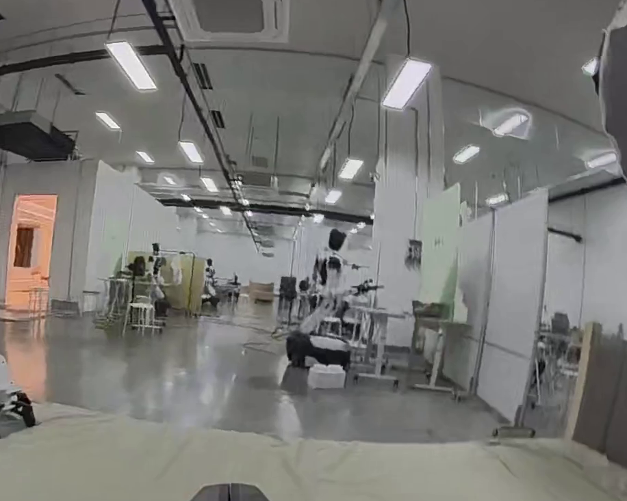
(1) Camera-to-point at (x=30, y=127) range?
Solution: ~16.8 feet
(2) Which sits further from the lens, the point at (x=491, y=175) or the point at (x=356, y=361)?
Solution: the point at (x=491, y=175)
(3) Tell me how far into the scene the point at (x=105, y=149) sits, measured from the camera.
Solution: ~22.5 feet
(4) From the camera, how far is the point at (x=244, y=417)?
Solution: ~7.9 feet
